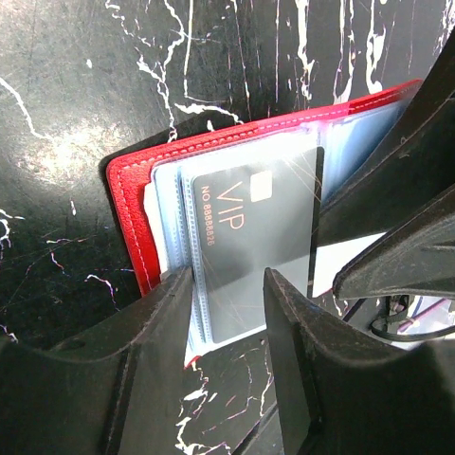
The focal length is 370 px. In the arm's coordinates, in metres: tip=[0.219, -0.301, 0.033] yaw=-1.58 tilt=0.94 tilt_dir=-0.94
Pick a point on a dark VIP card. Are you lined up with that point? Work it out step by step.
Dark VIP card: at (258, 209)
Where the gripper would land if lowered straight down: (218, 272)
Gap right in the image ≈ 0.013 m
Gap up in the image ≈ 0.026 m
Image right, in the arm's axes = (cos(yaw), sin(yaw)) = (cos(-1.58), sin(-1.58)) = (-0.009, -1.000)
Image up, in the arm's axes = (-sin(yaw), cos(yaw)) = (1.000, -0.009)
Move = gap right · image right + gap up · image up = 0.013 · (-0.009, -1.000) + 0.026 · (1.000, -0.009) = (0.026, -0.013) m
Target = tip + move = (0.219, -0.301) + (0.026, -0.013) = (0.245, -0.314) m
Distance to move = √(0.026² + (-0.013)²) = 0.029 m
Lined up (within 0.02 m)? 0.029 ≥ 0.02, so no
